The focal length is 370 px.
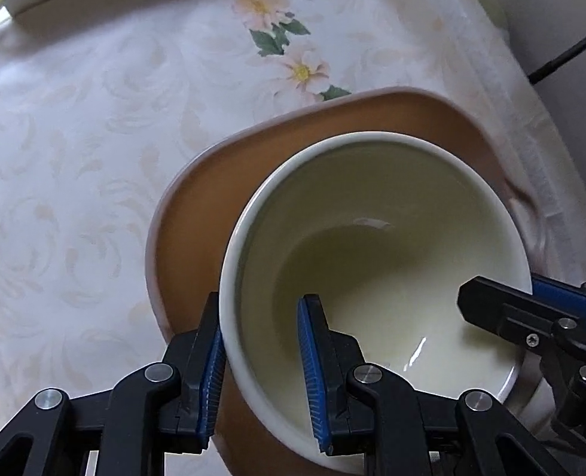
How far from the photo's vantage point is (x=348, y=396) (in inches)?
3.00

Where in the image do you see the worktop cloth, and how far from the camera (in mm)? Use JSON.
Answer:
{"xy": [26, 179], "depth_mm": 158}

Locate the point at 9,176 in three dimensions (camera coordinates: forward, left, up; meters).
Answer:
(0.156, 0.154, 0.032)

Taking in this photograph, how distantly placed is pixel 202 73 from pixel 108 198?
8.5 cm

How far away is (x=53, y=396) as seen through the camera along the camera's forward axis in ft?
0.204

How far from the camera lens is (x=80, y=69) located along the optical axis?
171 millimetres

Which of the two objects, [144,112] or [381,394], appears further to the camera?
[144,112]

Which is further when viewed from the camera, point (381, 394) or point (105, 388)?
point (105, 388)

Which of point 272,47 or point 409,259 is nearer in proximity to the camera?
point 409,259

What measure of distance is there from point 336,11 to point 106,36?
0.146 meters

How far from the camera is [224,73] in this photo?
187 mm

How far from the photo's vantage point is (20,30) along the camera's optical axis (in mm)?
160

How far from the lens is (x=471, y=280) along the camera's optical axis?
0.401 feet

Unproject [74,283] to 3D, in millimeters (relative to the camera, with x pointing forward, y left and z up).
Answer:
(158, 107, -24)

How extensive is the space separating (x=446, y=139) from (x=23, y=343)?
22.7 cm

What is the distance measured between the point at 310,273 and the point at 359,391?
2.80 inches

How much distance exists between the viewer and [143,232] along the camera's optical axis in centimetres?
16.9

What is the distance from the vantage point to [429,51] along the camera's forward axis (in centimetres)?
19.1
